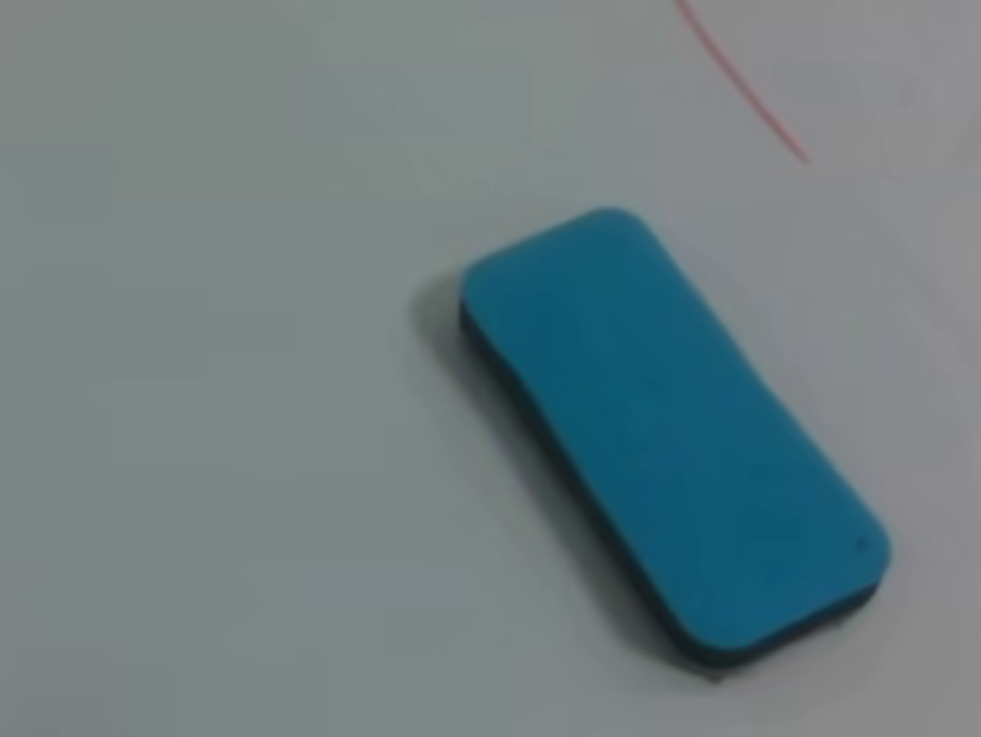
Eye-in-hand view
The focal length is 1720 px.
How big is the eraser along its longest side?
[A] 53 millimeters [B] 103 millimeters
B
What's the distance from my viewpoint to the whiteboard?
[A] 374 millimeters [B] 643 millimeters
A
Quick check: width of the eraser?
[A] 23 millimeters [B] 98 millimeters [C] 205 millimeters [D] 47 millimeters
D
distance from the eraser near (721, 505) to the whiteboard near (165, 625)?
[A] 241 millimeters [B] 339 millimeters [C] 171 millimeters [D] 121 millimeters
D
